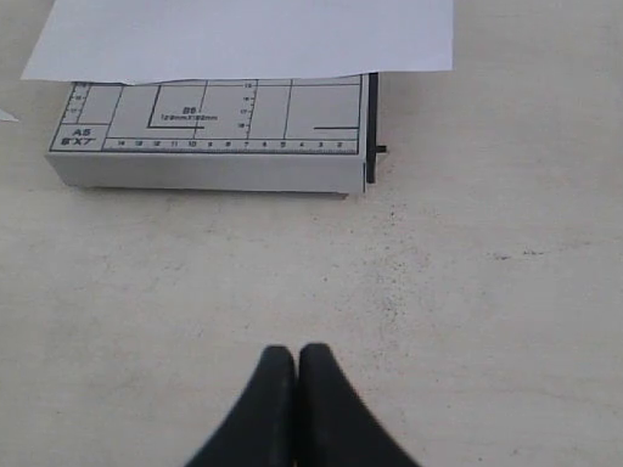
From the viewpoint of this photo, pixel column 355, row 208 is 33.9 centimetres away.
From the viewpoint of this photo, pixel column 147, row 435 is 28.3 centimetres away.
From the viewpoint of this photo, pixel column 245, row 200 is 34.8 centimetres away.
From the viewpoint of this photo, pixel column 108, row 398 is 29.4 centimetres away.
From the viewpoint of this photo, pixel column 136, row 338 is 30.9 centimetres away.
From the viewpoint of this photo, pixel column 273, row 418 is 8.8 centimetres away.
